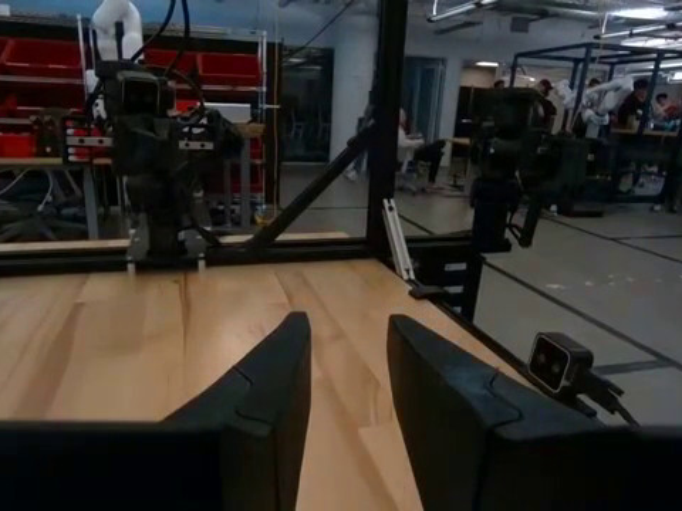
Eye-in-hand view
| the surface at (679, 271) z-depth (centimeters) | 367.9 |
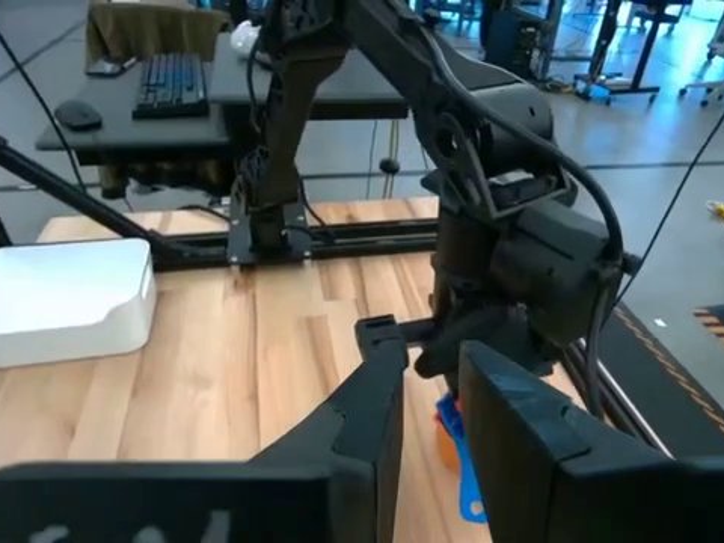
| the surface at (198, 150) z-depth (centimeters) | 99.4 |
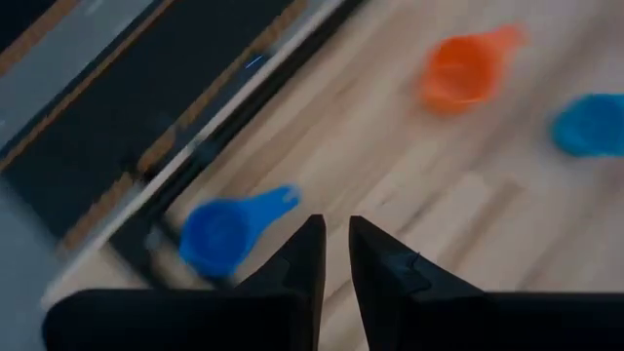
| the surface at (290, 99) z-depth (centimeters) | 42.5 |
